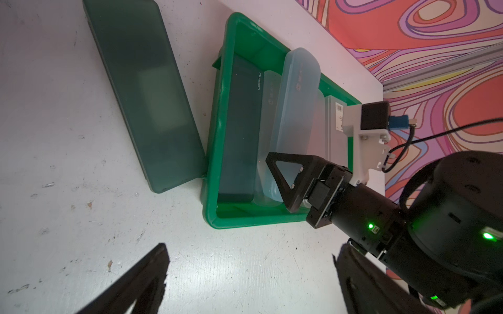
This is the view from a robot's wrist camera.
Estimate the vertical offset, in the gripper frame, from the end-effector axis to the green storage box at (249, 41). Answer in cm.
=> up 10.8 centimetres
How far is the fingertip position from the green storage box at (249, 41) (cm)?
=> 25.1 centimetres
